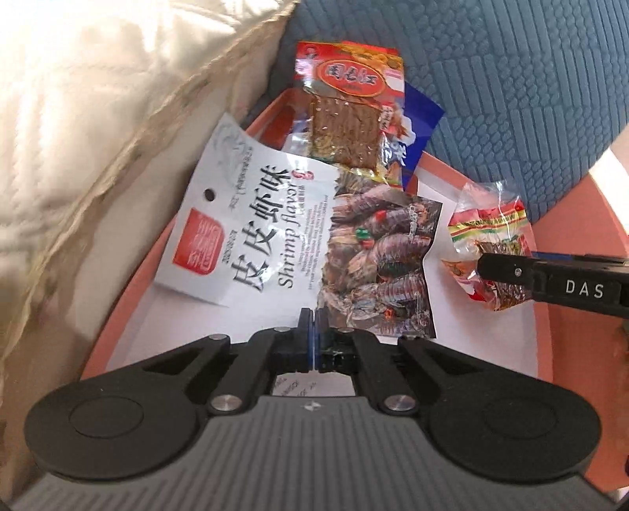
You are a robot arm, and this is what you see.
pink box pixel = (130, 299)
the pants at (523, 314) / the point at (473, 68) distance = No pants in this image.
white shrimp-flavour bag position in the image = (275, 236)
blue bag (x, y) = (421, 114)
